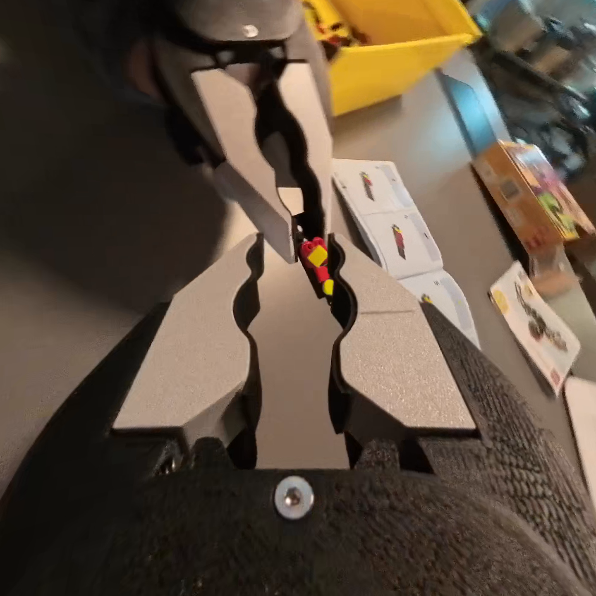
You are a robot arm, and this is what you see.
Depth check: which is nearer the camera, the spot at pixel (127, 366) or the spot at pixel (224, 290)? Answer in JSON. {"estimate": "spot at pixel (127, 366)"}
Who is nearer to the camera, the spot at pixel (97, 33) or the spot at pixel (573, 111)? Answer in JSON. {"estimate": "spot at pixel (97, 33)"}
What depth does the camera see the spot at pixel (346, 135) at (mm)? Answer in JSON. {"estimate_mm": 342}
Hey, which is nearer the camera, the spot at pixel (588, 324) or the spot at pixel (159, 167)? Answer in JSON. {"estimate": "spot at pixel (159, 167)"}
